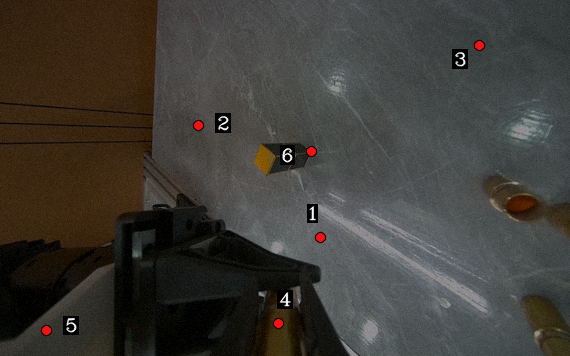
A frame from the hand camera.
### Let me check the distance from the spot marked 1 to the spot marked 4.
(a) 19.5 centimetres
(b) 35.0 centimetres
a

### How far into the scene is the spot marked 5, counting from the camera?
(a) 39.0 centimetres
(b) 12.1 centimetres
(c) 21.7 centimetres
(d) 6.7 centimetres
d

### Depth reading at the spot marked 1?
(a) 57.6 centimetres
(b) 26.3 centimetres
b

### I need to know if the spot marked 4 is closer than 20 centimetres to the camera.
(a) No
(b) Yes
b

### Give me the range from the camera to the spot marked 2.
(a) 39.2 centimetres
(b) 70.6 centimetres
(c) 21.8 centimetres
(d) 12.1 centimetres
a

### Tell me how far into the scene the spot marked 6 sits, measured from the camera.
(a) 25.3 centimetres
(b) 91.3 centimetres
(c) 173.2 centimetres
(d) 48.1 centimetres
a

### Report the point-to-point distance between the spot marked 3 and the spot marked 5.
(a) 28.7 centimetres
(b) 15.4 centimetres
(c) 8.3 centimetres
a

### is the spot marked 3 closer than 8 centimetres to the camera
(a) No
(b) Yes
a

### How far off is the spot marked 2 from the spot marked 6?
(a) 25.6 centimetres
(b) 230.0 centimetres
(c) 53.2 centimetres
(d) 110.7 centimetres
a

